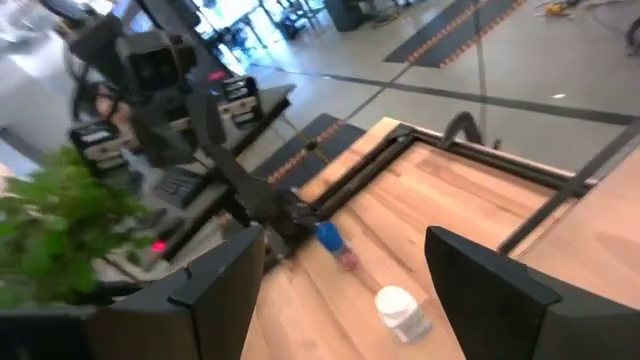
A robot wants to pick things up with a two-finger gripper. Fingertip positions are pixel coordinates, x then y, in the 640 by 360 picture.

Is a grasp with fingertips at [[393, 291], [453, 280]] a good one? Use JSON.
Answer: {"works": false, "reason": "slips"}

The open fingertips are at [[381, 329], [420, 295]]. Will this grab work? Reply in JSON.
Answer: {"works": true}

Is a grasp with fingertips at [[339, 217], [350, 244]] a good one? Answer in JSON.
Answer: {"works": false, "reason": "slips"}

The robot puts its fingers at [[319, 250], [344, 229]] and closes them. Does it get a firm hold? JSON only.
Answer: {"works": true}

